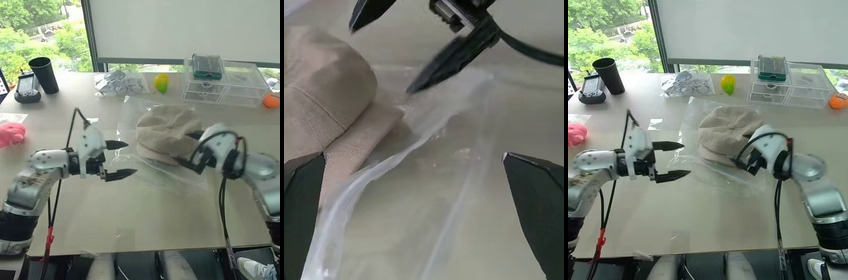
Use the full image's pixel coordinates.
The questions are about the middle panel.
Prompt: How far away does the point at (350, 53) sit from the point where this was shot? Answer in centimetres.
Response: It's about 22.2 centimetres away.

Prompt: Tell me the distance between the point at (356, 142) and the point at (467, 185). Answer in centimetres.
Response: Roughly 9.1 centimetres.

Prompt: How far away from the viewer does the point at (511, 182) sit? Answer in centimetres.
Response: About 10.2 centimetres.

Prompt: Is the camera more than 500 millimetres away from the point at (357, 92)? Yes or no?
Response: no

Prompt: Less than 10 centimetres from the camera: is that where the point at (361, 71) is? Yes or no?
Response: no

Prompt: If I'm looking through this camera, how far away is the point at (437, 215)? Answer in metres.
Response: Roughly 0.193 metres.

